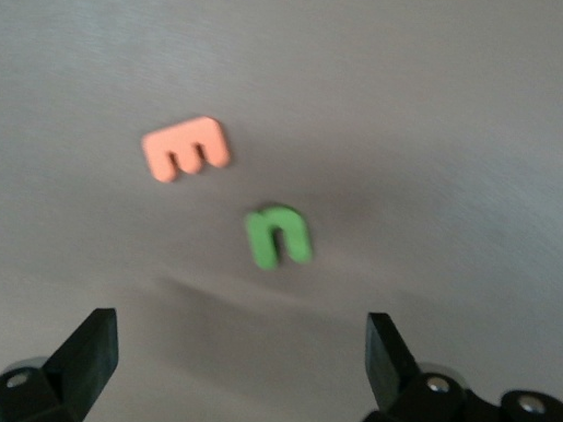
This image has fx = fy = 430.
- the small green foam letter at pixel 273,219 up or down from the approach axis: Up.
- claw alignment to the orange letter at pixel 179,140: 1.0 in left; 2.9 in up.
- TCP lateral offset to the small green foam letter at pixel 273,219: 0.5 in right.
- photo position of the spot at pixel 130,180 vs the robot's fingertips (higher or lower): Higher.
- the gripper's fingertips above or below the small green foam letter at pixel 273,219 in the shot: Below.
